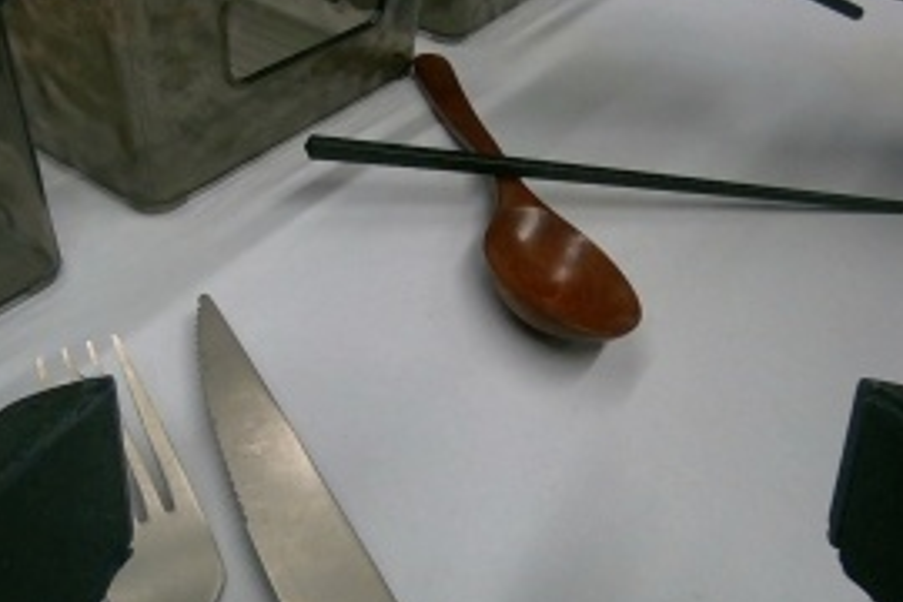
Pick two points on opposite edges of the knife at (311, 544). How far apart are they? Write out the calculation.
Actual size: about 2.0 cm
Opposite edges: (269, 571), (348, 522)
Size in pixels = sqrt((348 - 269)^2 + (571 - 522)^2) = 93 px
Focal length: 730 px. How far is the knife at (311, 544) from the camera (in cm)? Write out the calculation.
Depth = focal length * actual size / size in pixels = 730 * 2.0 / 93 = 15.7 cm
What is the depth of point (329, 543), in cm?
15.8
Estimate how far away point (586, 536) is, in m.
0.170
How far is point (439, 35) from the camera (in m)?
0.346
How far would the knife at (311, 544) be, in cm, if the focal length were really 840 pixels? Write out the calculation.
Depth = focal length * actual size / size in pixels = 840 * 2.0 / 93 = 18.1 cm
